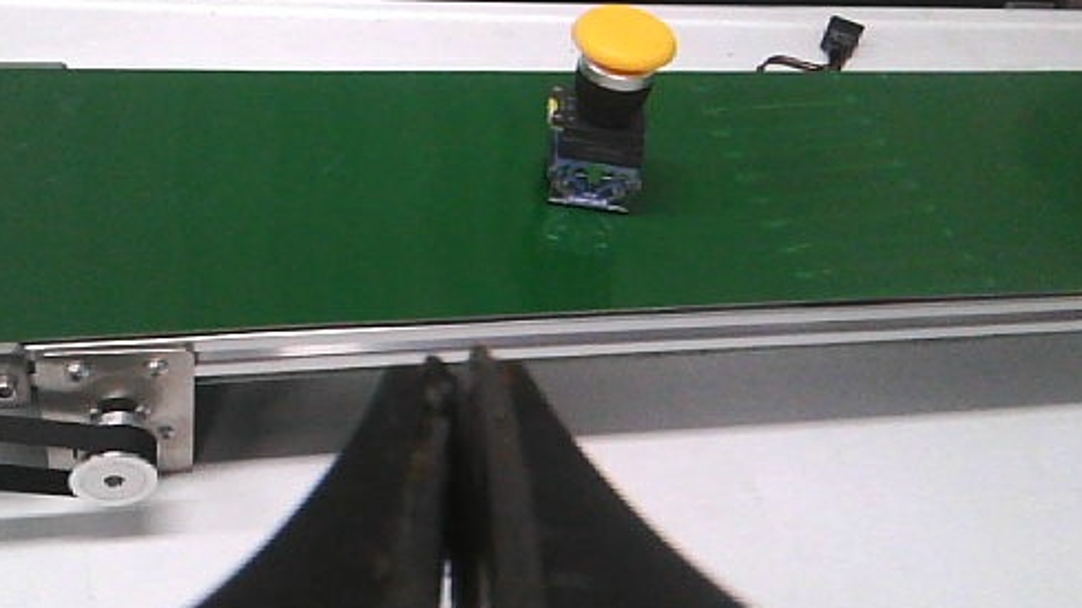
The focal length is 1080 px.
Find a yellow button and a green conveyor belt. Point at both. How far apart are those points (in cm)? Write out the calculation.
Yellow button: at (625, 40), depth ≈ 40.4 cm
Green conveyor belt: at (5, 202), depth ≈ 39.5 cm
Offset across the image ≈ 23.4 cm
Depth offset = 40.4 − 39.5 = 0.9 cm
Distance = √(offset across the image² + depth offset²) = √(23.4² + 0.9²) = 23.4 cm
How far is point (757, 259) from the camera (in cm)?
42.0
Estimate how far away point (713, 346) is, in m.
0.407
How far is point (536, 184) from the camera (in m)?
0.438
